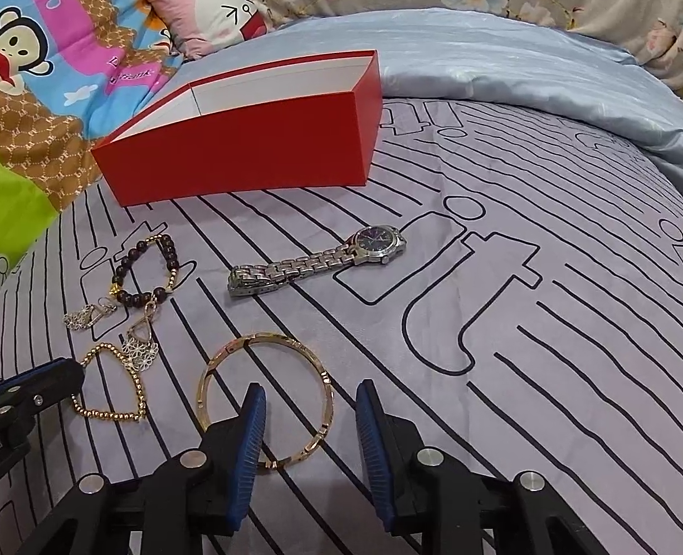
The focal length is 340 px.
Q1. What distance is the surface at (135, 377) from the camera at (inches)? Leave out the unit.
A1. 5.5

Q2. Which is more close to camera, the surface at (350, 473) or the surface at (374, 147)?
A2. surface at (350, 473)

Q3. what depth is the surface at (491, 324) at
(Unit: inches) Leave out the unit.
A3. 5.6

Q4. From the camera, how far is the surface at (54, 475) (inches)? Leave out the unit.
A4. 4.1

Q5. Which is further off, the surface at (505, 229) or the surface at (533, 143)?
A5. surface at (533, 143)

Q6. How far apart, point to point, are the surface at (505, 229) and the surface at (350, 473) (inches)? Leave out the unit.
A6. 6.0

